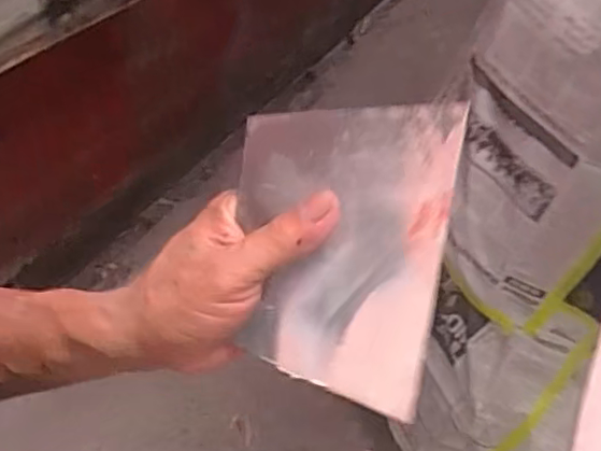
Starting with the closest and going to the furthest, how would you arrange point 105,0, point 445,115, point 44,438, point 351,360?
point 445,115, point 351,360, point 105,0, point 44,438

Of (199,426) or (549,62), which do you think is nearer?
(549,62)

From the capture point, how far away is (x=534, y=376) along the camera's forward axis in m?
0.938

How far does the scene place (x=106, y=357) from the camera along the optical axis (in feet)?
1.083

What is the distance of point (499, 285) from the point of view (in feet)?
2.947

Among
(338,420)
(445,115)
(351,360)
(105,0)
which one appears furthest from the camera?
(338,420)

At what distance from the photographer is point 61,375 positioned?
0.354m

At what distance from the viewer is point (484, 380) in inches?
38.56

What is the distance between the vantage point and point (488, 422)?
3.304 feet

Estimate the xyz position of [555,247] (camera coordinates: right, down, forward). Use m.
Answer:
(0.323, 0.027, 0.831)

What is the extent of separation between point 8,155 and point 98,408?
576mm

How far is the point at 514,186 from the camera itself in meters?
0.831

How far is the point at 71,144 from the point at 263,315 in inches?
50.93

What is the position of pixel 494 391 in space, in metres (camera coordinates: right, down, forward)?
(0.286, 0.244, 0.969)

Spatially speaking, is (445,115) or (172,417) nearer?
(445,115)

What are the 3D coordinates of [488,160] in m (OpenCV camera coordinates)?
(0.248, -0.085, 0.865)

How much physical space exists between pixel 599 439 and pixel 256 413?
1224 millimetres

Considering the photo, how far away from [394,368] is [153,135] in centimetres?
164.7

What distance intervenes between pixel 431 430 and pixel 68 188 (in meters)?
0.965

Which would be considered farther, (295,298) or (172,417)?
(172,417)

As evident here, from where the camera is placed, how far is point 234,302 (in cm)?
29.5

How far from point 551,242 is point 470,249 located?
11.1 centimetres

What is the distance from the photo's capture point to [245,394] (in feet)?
4.791
